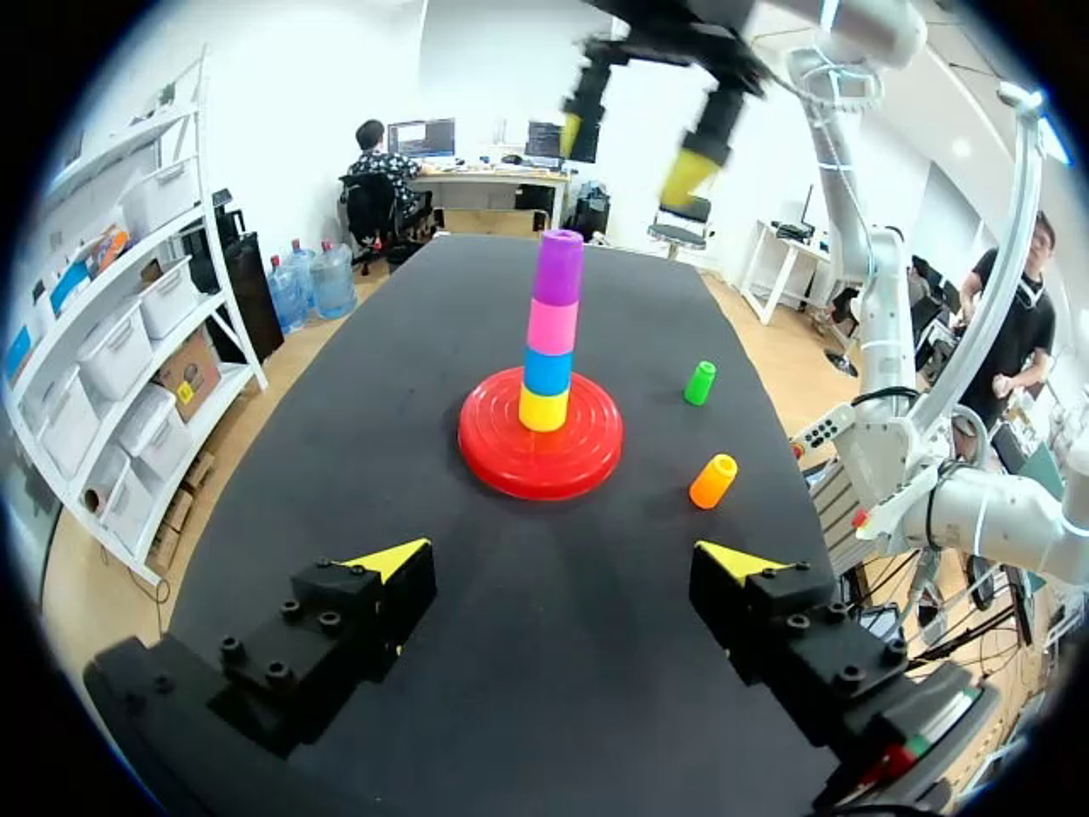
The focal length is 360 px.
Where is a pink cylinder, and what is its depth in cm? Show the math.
Position in the image: (550, 336)
Endpoints: (528, 325), (575, 329)
Size in the image = √((575 - 528)² + (329 - 325)²) = 47 px
True size ≈ 3.9 cm
Distance = focal length · true size / size in the image = 360 · 3.9 / 47 = 29.9 cm
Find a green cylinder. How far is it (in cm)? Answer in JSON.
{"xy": [701, 382], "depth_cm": 42.3}
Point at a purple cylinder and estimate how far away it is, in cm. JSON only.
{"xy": [557, 281], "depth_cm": 25.5}
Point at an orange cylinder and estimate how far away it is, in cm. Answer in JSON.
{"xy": [712, 484], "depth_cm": 31.4}
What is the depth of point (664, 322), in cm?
59.9
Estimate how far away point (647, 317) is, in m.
0.603
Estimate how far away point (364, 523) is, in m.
0.277
